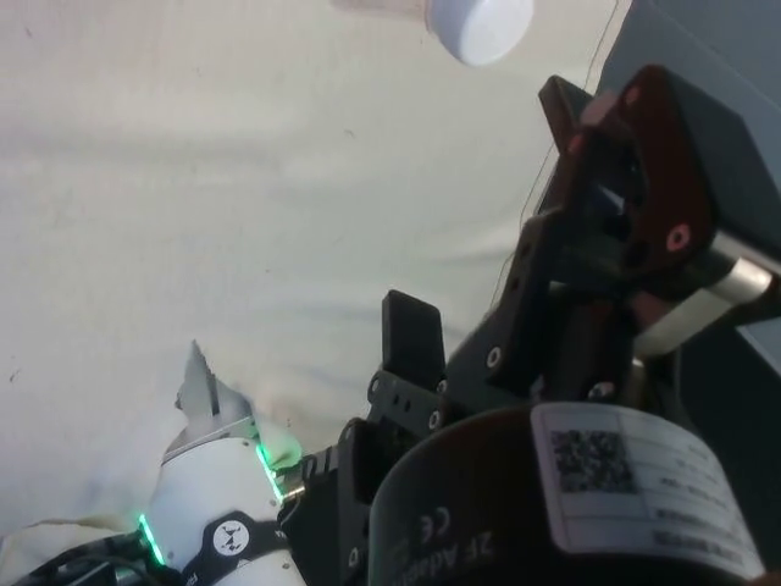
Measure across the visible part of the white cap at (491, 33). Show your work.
True size ~ 3.0 cm
Opposite edges: (435, 33), (524, 33)
Size in pixels = 524 - 435 = 89 px
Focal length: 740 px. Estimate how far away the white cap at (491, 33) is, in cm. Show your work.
Depth = focal length * true size / size in pixels = 740 * 3.0 / 89 = 24.9 cm
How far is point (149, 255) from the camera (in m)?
0.587
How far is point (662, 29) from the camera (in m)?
1.305
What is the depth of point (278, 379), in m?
0.851
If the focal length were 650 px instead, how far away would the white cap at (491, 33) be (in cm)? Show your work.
Depth = focal length * true size / size in pixels = 650 * 3.0 / 89 = 21.9 cm
